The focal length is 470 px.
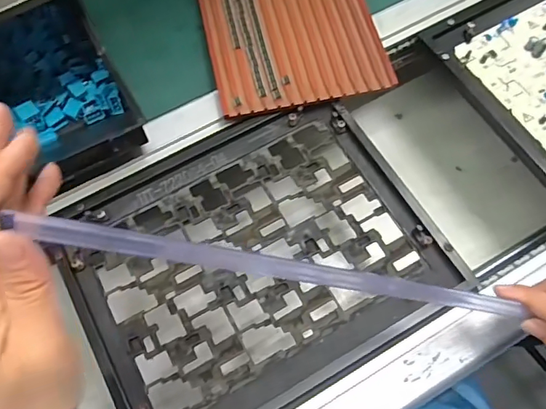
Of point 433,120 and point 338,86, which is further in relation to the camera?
point 433,120

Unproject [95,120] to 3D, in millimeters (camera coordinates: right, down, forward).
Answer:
(-182, -86, 470)

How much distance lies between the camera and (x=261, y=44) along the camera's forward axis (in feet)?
1.631

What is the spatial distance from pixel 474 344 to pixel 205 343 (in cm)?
22.7

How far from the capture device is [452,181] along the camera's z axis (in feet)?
1.935

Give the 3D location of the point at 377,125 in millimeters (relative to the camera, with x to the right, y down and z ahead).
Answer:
(135, -104, 617)

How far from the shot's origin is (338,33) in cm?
50.5

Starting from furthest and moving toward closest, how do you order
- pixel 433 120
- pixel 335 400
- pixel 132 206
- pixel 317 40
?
pixel 433 120, pixel 317 40, pixel 132 206, pixel 335 400

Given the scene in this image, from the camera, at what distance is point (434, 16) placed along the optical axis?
0.523 m

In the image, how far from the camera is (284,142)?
483mm

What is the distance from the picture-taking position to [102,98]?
45.3 cm

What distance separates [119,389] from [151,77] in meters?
0.308

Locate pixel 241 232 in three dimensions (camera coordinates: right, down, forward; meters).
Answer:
(-0.031, 0.026, 0.450)

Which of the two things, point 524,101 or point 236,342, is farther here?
point 524,101

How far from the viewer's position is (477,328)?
40.4 centimetres

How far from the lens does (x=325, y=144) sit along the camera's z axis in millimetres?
486

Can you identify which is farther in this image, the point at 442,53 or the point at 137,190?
the point at 442,53

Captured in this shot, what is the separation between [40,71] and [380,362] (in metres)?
0.439

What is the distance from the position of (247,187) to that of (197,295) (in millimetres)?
116

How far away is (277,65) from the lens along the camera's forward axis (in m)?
0.488

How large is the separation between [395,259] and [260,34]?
0.274 m

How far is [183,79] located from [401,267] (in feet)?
0.974

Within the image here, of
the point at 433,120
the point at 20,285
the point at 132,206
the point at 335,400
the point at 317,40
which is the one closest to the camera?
the point at 20,285
